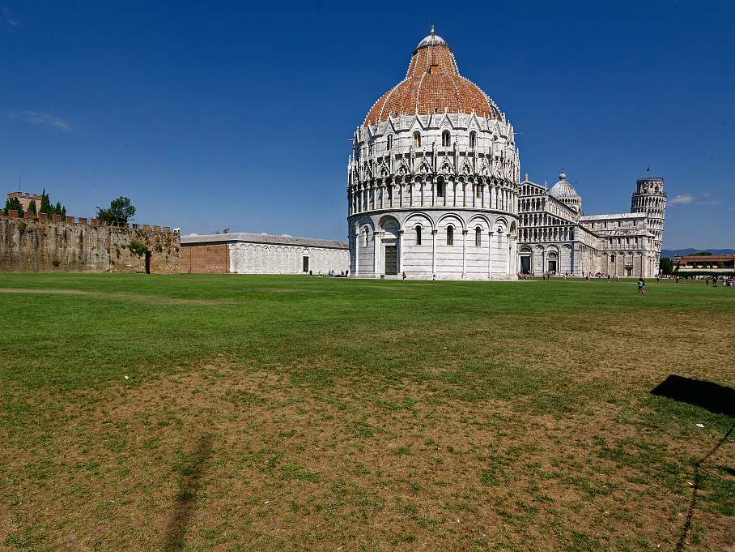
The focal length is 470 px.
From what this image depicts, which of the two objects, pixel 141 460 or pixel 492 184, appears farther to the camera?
pixel 492 184

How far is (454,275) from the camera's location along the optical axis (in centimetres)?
5509

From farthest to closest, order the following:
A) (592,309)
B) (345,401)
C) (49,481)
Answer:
1. (592,309)
2. (345,401)
3. (49,481)

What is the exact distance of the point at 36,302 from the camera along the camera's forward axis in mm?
17216

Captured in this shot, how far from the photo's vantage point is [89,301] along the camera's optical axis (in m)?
18.4

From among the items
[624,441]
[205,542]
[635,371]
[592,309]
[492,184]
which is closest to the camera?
[205,542]

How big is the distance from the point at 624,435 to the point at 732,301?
2554 cm

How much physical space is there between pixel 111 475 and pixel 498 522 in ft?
12.1

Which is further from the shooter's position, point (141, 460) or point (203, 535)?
point (141, 460)

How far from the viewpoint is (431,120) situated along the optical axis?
55.7m

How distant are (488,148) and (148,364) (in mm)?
53817

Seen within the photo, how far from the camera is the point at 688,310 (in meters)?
20.5

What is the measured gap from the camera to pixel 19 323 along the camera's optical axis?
40.2ft

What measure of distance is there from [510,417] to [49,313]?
1422 centimetres

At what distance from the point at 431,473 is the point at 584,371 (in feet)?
17.5

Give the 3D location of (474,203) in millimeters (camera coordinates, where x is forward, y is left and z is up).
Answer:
(55427, -12418, 8374)

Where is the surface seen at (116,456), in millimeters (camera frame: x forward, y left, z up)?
(5014, 2708, -1950)

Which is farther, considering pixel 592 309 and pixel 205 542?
pixel 592 309

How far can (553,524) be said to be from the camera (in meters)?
4.06

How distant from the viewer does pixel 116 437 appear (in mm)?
5509

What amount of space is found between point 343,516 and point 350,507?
6.1 inches

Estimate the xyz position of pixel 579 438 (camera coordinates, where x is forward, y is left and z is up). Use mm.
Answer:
(5860, -2584, -1972)

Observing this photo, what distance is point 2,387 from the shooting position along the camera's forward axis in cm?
694
